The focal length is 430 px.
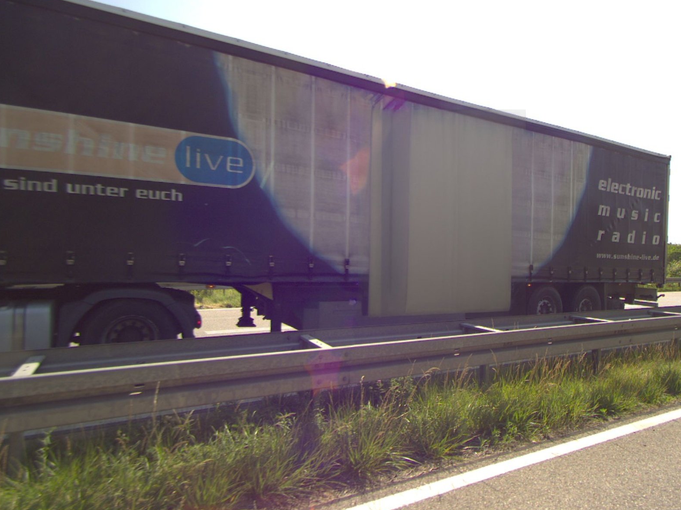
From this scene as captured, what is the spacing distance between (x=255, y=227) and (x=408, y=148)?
2.66m

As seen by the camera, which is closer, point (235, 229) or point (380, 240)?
point (235, 229)

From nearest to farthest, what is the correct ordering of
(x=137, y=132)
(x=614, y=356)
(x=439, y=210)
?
(x=137, y=132) → (x=614, y=356) → (x=439, y=210)

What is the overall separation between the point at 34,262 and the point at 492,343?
5.21 metres

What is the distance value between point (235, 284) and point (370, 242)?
77.9 inches

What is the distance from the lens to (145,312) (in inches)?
195

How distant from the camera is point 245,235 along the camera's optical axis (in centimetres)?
537

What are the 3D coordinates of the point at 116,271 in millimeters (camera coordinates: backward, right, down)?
(-4840, -2468, 178)

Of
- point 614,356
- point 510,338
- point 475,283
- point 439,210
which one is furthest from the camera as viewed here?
point 475,283

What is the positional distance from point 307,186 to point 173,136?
1708mm

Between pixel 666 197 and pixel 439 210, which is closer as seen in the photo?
pixel 439 210

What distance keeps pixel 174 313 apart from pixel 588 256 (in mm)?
7941

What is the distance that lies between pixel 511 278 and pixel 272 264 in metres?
4.45

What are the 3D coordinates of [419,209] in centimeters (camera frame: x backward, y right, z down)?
(-661, 124, -69)

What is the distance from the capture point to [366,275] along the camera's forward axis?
6265 mm

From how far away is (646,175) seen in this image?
9658mm

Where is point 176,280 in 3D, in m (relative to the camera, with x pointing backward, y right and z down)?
(-5.09, -1.92, 0.29)

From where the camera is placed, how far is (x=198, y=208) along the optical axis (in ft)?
16.8

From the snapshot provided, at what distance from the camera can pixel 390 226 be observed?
6.38 m

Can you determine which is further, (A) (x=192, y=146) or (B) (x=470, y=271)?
(B) (x=470, y=271)

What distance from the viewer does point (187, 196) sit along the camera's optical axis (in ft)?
16.7

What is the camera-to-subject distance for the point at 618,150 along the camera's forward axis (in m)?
9.04

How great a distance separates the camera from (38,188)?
14.8ft
